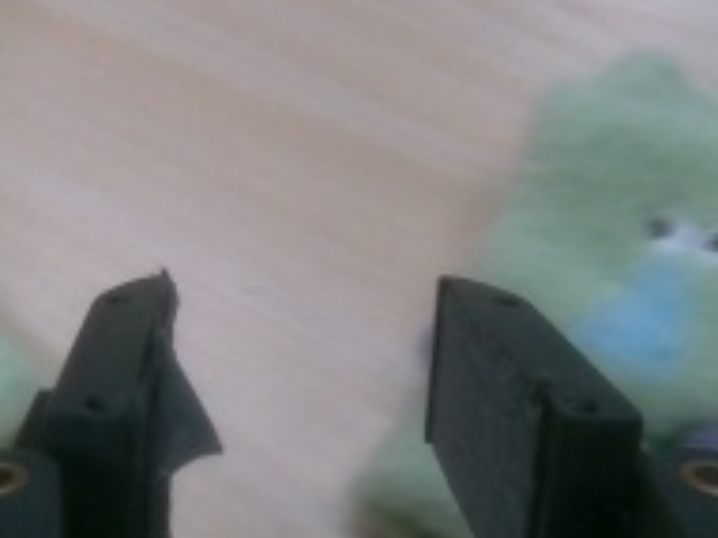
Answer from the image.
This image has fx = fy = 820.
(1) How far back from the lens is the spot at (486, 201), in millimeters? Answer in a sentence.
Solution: Seen from the camera, the spot at (486, 201) lies at a depth of 185 mm.
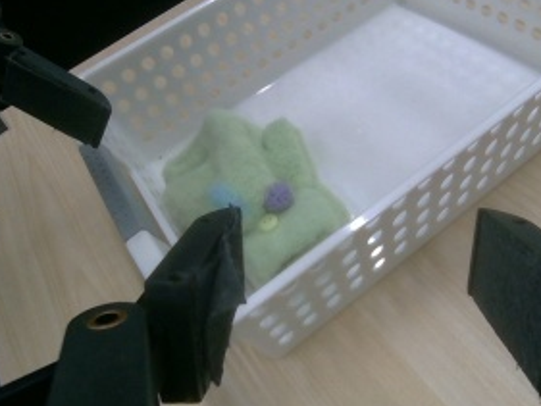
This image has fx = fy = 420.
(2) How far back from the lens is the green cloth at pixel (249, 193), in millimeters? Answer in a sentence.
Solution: Seen from the camera, the green cloth at pixel (249, 193) lies at a depth of 226 mm.
